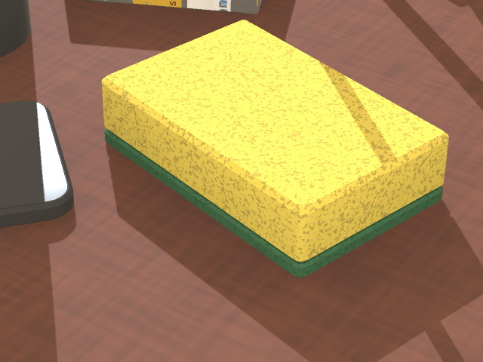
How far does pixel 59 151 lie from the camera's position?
0.518m

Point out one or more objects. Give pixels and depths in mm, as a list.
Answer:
- sponge (275, 144): 483 mm

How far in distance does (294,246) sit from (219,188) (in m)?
0.039

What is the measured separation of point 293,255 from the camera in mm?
464

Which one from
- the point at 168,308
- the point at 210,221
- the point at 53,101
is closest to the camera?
the point at 168,308

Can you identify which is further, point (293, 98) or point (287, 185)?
point (293, 98)

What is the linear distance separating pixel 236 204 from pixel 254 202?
0.011 metres

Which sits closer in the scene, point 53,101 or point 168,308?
point 168,308

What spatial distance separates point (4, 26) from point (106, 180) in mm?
108

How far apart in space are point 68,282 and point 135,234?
0.034m

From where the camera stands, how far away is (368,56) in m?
0.594

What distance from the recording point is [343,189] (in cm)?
46.3

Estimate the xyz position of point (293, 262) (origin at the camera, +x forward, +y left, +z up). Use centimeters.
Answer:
(46.7, -1.8, -2.8)

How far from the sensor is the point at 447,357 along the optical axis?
0.438 metres

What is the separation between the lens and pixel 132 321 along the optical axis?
0.451 meters

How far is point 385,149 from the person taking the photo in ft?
1.579

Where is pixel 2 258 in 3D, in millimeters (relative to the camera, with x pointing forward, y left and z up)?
(477, 84, -27)

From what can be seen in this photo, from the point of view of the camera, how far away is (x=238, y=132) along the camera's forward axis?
49.0 cm
